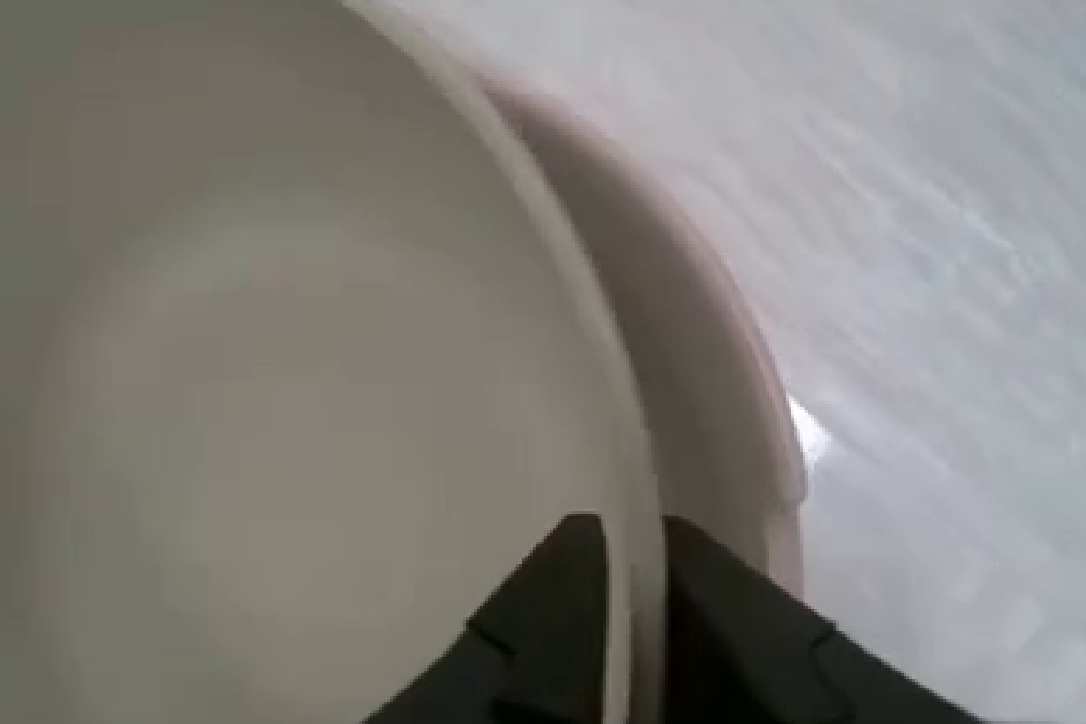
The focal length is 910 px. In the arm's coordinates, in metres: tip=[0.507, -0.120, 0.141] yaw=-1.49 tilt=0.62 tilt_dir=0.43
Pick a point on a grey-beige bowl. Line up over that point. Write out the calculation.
Grey-beige bowl: at (130, 425)
Spot straight below the gripper: (687, 581)
Gap right in the picture ≈ -0.084 m
Gap up in the picture ≈ 0.023 m
Picture right, in the arm's axes = (cos(yaw), sin(yaw)) = (cos(-1.49), sin(-1.49)) = (0.081, -0.997)
Picture up, in the arm's axes = (-sin(yaw), cos(yaw)) = (0.997, 0.081)
Move = gap right · picture right + gap up · picture up = -0.084 · (0.081, -0.997) + 0.023 · (0.997, 0.081) = (0.016, 0.086) m
Target = tip + move = (0.507, -0.120) + (0.016, 0.086) = (0.523, -0.034) m
Length of the move = √(0.016² + 0.086²) = 0.087 m
Lined up already (within 0.02 m)? 0.087 ≥ 0.02, so no
